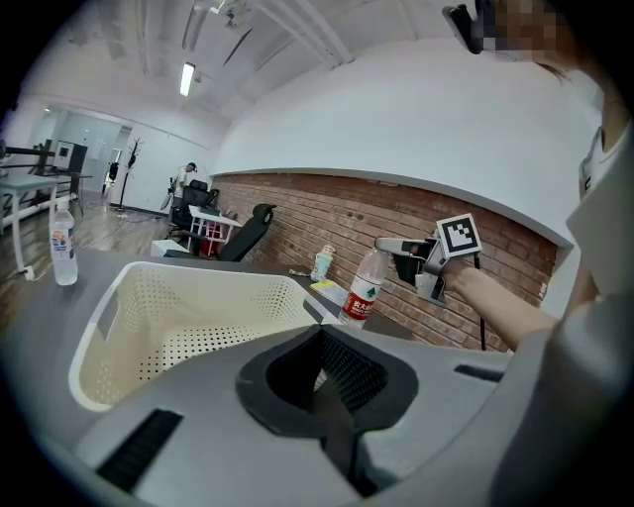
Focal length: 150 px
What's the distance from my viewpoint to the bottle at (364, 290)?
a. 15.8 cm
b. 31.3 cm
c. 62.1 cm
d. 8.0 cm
b
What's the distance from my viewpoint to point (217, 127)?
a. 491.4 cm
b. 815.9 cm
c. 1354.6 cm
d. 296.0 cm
d
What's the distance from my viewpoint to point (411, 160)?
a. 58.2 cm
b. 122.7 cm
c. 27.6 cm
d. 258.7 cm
a
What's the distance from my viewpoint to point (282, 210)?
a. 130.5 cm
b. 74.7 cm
a
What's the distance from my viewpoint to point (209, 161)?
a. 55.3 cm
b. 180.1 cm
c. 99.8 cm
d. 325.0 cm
d
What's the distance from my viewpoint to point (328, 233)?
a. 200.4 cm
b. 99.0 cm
b
